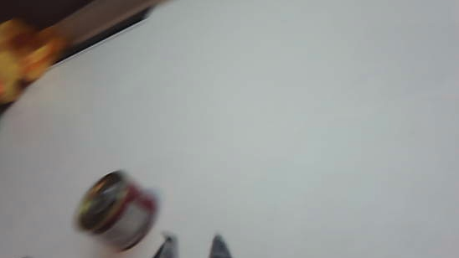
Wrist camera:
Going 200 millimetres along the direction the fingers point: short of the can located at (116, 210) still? Nope.
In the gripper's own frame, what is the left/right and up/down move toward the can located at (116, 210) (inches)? 3.3 left and 5.8 down
